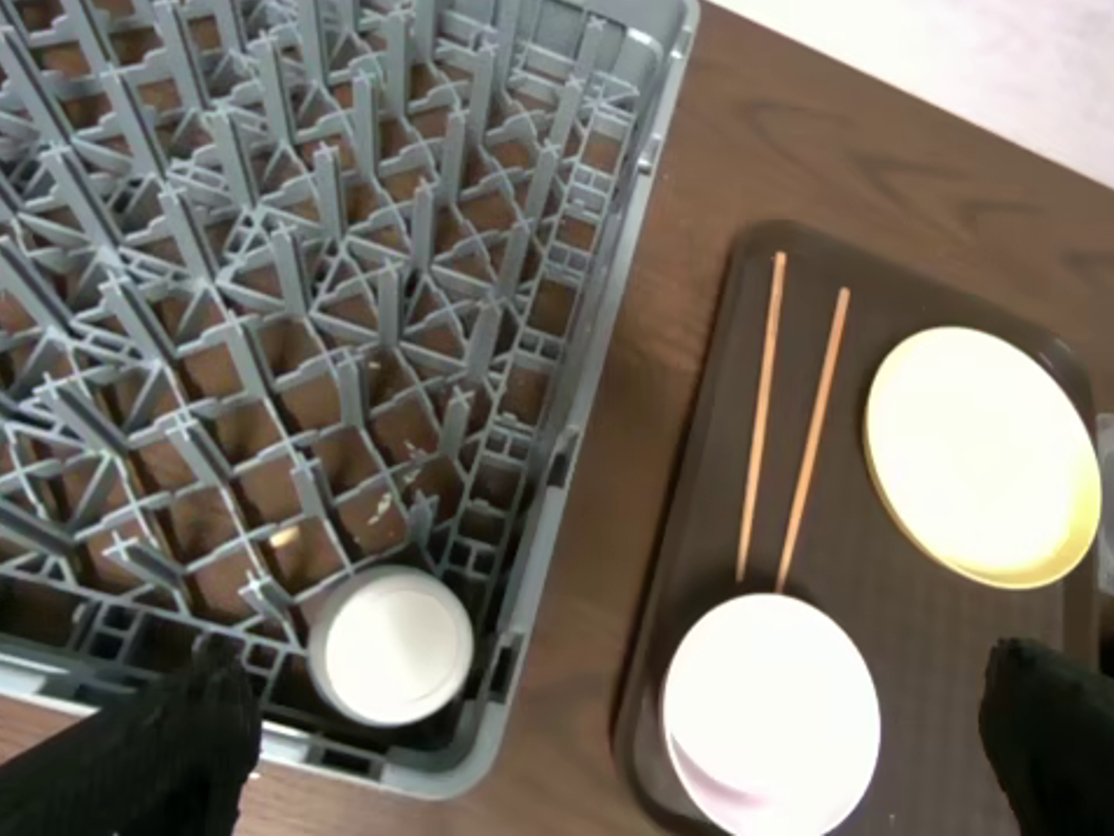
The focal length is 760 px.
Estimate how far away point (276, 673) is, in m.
0.361
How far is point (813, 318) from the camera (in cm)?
53.4
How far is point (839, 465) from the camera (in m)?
0.498
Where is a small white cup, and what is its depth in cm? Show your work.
Location: (393, 645)
Edges: (307, 646), (472, 646)
Span in the image = 472 - 307 = 165 px
True span ~ 6.5 cm
Distance = focal length * true span / span in the image = 760 * 6.5 / 165 = 29.9 cm
